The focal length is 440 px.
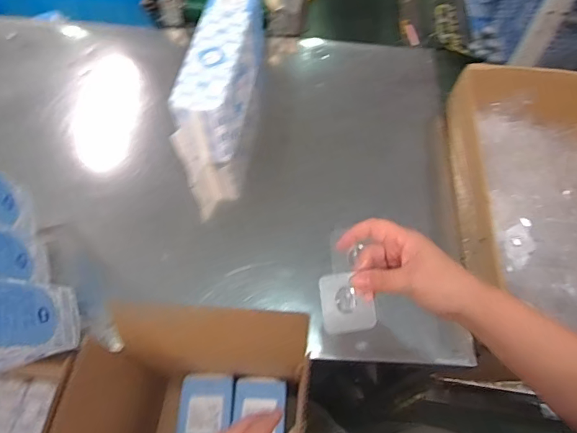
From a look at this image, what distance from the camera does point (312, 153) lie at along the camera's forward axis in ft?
3.040

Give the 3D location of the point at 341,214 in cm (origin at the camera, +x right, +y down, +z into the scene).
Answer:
(10.5, -0.7, 84.4)

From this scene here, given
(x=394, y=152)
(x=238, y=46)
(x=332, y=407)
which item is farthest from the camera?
(x=332, y=407)

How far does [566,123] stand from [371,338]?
25.96 inches

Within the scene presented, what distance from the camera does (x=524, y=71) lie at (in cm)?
90.5

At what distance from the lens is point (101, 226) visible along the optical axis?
832mm

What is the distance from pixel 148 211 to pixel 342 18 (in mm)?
1804

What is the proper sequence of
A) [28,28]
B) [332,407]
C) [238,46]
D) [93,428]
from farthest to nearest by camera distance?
[332,407], [28,28], [238,46], [93,428]

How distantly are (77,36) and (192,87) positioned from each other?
48.9cm

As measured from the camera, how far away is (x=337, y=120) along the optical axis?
3.047 ft

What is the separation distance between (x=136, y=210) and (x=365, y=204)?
1.398 feet

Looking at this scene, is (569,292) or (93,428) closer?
(93,428)

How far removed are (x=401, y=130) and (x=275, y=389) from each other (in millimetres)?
570

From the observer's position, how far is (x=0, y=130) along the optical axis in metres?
0.948

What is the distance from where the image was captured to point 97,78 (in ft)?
3.192

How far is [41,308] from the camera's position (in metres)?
0.627

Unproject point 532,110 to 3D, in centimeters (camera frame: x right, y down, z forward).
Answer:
(55.7, -24.3, 94.3)

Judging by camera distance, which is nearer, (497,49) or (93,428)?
(93,428)

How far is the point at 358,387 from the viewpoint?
4.721 ft

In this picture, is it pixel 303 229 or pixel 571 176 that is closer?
pixel 303 229

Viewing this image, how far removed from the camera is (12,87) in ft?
3.241

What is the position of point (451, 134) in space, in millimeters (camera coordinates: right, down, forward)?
(346, -175, 892)

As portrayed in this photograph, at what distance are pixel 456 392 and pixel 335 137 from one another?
891 mm
